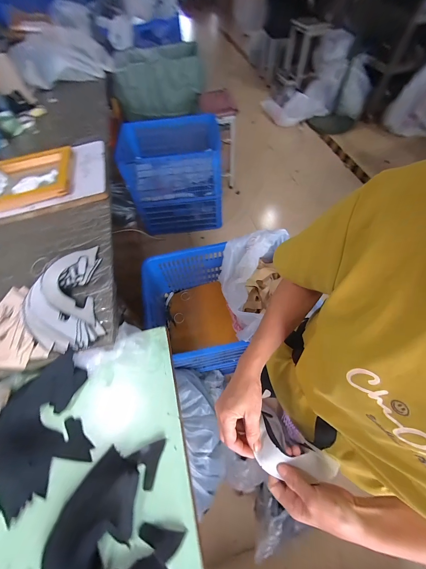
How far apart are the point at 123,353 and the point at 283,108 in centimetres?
260.3

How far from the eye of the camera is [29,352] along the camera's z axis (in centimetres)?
52.5

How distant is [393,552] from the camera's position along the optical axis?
0.27m

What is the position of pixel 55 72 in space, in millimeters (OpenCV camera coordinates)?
(-824, -1111, 1180)

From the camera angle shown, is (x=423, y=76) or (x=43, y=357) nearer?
(x=43, y=357)

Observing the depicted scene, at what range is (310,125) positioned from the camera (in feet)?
7.22

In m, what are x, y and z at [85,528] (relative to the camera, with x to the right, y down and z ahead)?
(-0.222, 0.423, 0.389)

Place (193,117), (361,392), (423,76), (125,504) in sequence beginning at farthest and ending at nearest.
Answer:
(423,76), (193,117), (125,504), (361,392)

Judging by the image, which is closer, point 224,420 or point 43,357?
point 224,420

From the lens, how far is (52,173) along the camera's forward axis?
830 millimetres

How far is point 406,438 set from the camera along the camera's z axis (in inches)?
7.37

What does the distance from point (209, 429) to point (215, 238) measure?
1.27m

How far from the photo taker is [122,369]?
0.54 metres

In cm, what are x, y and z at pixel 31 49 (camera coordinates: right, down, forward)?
(-86.1, -111.3, 106.7)

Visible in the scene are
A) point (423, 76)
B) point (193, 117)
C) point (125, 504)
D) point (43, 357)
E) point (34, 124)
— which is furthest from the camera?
point (423, 76)

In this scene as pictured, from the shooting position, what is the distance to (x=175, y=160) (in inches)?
48.55

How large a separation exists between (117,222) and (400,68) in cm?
256.5

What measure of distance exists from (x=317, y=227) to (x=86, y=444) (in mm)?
606

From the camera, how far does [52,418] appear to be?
1.650 feet

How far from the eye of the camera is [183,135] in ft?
4.61

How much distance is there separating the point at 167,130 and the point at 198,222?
1.884 feet

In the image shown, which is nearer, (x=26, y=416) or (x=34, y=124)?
(x=26, y=416)

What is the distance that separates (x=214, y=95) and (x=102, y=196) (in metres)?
1.29
